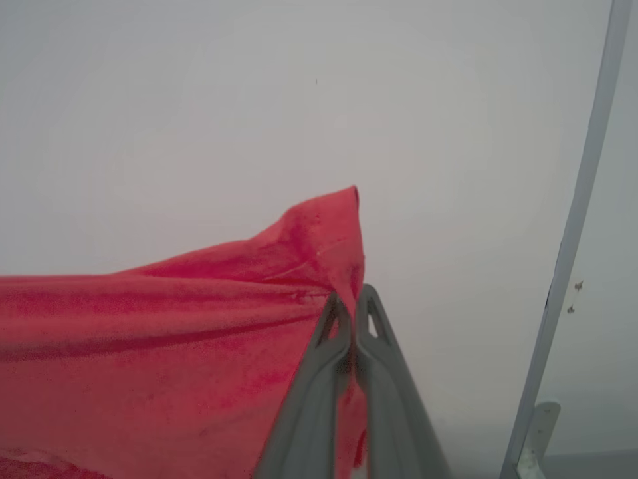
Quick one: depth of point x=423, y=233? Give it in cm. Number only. 40.5
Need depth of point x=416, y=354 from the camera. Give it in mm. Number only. 392
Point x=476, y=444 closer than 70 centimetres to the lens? Yes.
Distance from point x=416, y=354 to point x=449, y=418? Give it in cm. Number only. 12.9
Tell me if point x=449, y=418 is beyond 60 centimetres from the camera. No.
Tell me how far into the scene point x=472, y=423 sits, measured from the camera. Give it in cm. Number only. 44.4
